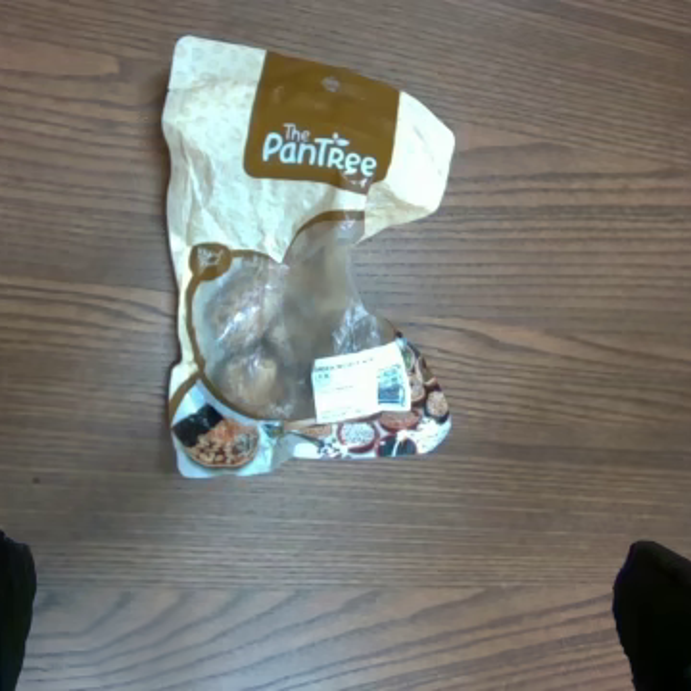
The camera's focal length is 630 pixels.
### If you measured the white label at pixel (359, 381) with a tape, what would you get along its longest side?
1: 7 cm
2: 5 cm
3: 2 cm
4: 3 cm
2: 5 cm

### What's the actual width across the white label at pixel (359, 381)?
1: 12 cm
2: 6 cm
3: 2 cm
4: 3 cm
4: 3 cm

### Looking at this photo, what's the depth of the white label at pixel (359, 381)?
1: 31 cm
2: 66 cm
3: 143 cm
1: 31 cm

